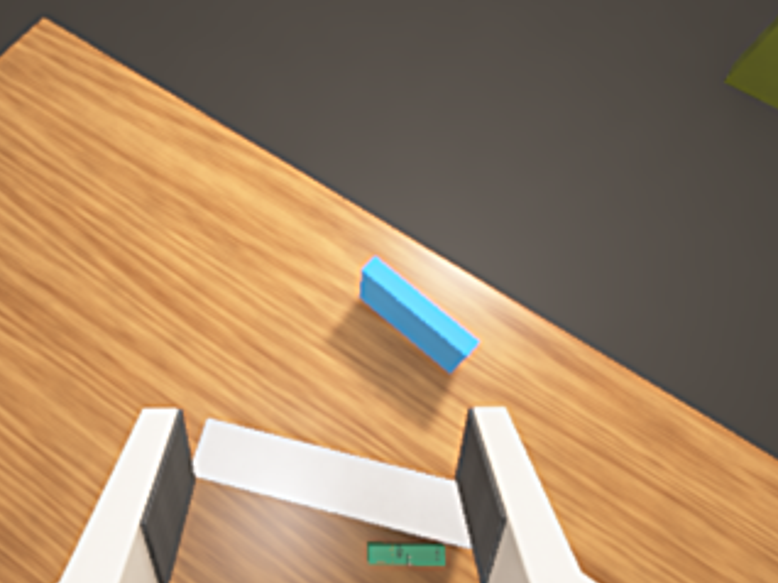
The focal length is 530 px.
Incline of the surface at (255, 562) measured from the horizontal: 0°
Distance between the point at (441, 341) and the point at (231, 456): 20 cm
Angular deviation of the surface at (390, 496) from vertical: 90°
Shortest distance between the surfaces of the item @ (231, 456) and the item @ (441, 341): 10 cm
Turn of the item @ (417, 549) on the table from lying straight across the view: 1°
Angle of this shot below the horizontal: 69°
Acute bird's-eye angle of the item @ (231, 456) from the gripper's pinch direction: 14°
